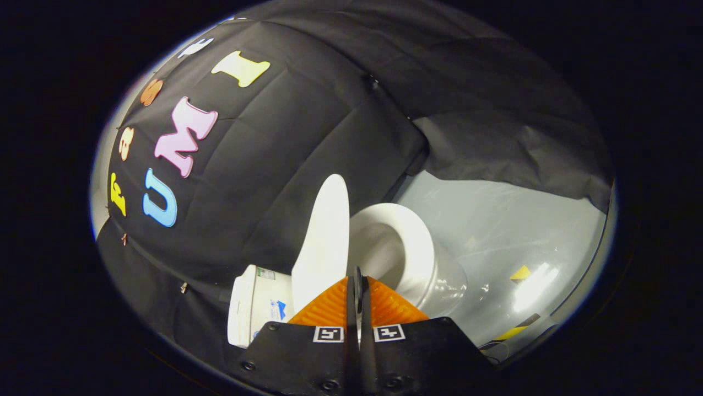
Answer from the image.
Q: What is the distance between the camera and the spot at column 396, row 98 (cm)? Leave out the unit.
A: 67.0
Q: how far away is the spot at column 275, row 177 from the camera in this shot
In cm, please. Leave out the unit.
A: 76.2
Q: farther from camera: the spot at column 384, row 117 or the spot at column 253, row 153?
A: spot at column 384, row 117
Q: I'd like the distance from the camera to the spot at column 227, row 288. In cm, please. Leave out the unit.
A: 89.0
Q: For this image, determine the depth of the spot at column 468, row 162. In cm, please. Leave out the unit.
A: 66.7
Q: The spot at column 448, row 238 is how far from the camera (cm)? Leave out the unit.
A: 61.0
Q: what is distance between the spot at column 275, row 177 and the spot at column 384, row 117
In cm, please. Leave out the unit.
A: 63.4
